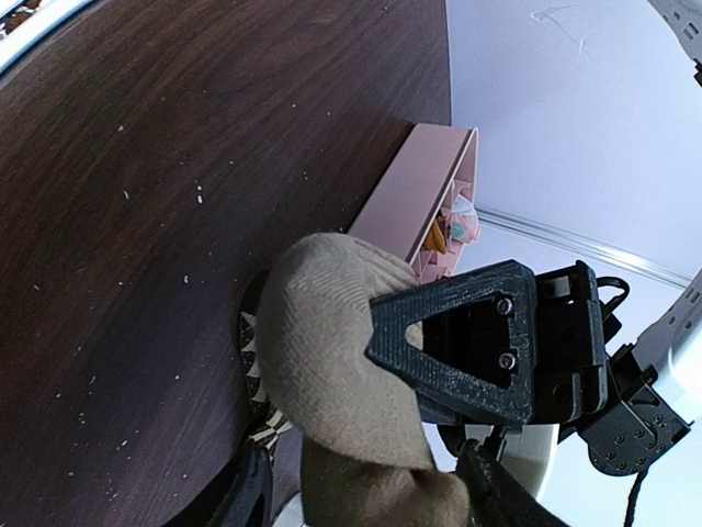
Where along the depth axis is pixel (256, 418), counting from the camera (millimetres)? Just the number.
324
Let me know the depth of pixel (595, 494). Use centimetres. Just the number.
51.3
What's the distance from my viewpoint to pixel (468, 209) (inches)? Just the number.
21.7
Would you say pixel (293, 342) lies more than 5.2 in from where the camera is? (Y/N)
N
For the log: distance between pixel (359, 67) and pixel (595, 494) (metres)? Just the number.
0.800
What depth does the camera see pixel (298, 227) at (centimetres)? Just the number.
31.4
